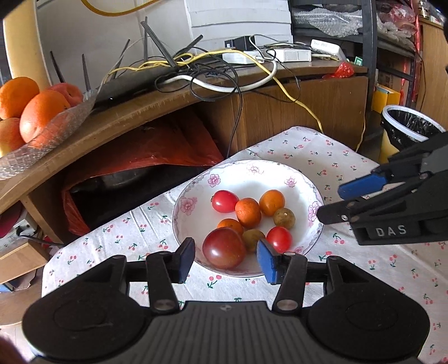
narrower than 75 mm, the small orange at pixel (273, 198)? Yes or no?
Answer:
Yes.
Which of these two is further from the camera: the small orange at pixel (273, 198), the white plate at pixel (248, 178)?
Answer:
The white plate.
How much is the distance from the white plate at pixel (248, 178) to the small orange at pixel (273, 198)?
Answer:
Around 7.0 cm.
